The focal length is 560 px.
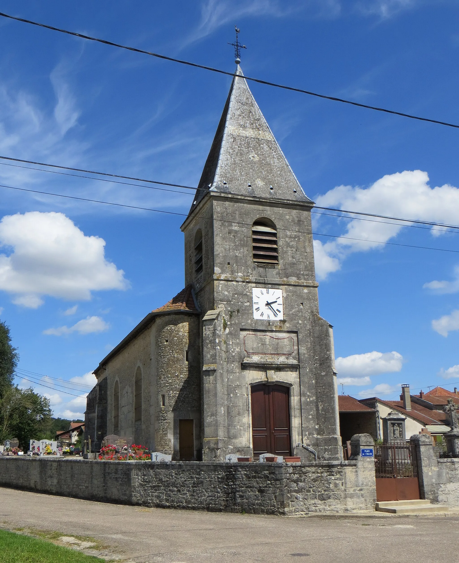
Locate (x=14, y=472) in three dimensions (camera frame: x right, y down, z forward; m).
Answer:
(-9.18, 8.14, 23.88)

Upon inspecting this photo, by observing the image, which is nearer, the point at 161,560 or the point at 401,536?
the point at 161,560

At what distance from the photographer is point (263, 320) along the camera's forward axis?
2114 centimetres

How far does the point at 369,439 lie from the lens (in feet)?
48.2

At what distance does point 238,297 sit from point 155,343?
12.3ft

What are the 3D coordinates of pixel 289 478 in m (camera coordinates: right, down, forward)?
(1.41, 4.66, 13.23)

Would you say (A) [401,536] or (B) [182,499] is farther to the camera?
(B) [182,499]

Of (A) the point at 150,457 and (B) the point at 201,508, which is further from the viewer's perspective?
(A) the point at 150,457

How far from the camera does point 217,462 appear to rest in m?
14.0

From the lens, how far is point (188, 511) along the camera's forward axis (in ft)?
46.3

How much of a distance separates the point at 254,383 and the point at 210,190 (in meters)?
7.54

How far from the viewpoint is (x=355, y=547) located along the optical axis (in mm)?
9344

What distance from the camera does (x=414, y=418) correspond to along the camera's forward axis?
42469 mm

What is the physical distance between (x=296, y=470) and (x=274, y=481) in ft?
1.93

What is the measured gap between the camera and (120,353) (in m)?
30.5

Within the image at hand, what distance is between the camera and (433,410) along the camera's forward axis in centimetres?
5091

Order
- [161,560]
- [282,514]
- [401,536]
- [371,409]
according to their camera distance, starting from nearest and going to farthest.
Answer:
[161,560] → [401,536] → [282,514] → [371,409]

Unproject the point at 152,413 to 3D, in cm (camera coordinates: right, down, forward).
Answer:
(-289, 496, 2106)

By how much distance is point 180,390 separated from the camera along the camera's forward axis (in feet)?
68.3

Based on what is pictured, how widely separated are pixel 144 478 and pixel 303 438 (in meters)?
7.15

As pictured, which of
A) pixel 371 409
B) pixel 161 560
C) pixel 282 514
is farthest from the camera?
pixel 371 409

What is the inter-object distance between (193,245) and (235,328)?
521 centimetres

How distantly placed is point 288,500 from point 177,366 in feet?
29.1
